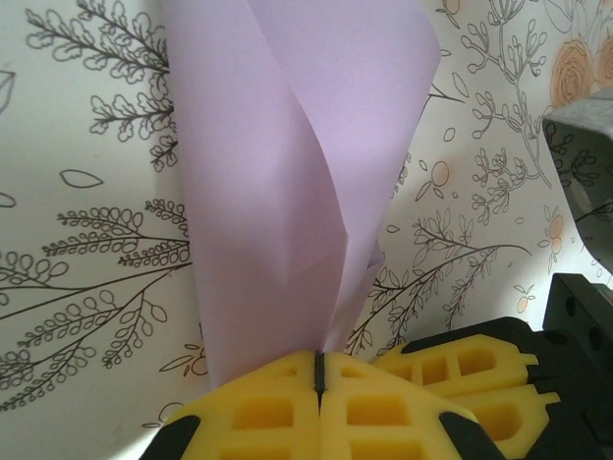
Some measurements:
- ok so the surface at [304, 75] and the floral tablecloth at [83, 240], which one is further away from the camera in this shot
- Farther: the surface at [304, 75]
- ok so the surface at [542, 87] and the surface at [379, 373], which one is further away from the camera in this shot
- Farther: the surface at [542, 87]
- ok so the surface at [241, 309] and the surface at [422, 394], which one is further away from the camera in this shot
- Farther: the surface at [241, 309]
- Quick one: depth of the surface at [355, 14]?
- 10.3 cm from the camera.
- Say the depth of the surface at [368, 70].
- The camera is 10.7 cm from the surface at [368, 70].
